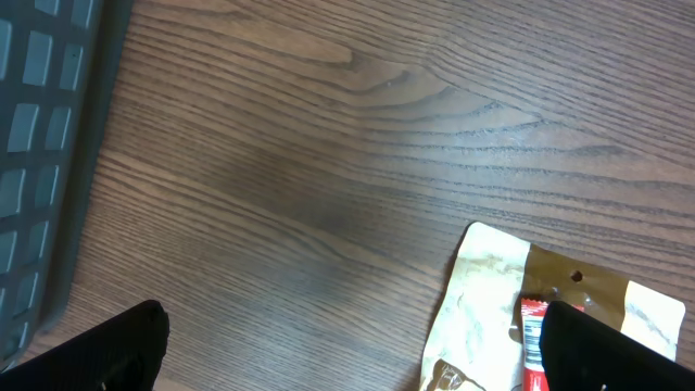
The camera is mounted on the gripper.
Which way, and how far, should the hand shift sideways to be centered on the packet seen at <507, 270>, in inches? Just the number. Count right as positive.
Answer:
+4.3
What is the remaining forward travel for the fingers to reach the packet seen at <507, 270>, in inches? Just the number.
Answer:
4.9
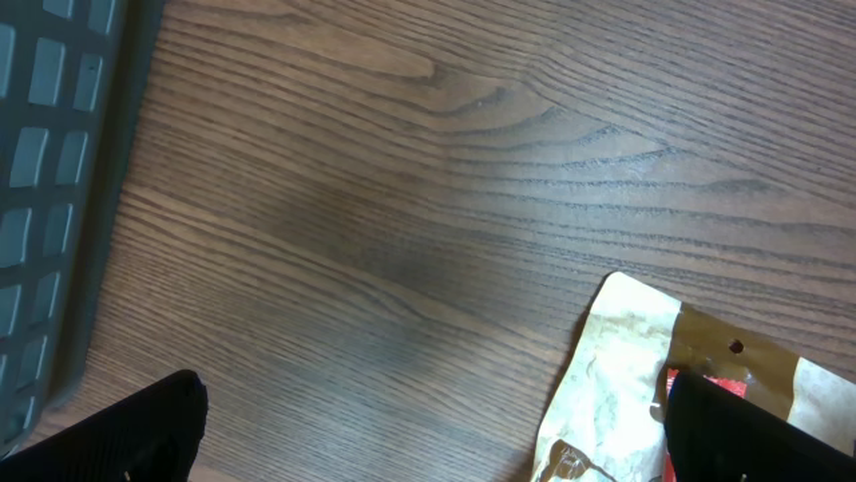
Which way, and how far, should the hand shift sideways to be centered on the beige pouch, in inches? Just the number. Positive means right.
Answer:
+4.8
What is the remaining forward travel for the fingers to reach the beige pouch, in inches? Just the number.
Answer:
4.8
